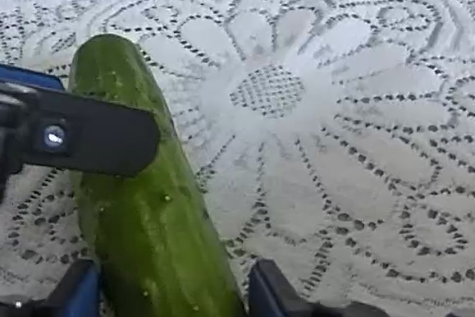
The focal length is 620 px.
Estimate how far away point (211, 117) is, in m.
0.248
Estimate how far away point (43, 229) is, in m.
0.212
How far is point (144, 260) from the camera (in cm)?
13.9
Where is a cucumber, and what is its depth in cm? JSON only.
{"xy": [167, 281], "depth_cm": 13.4}
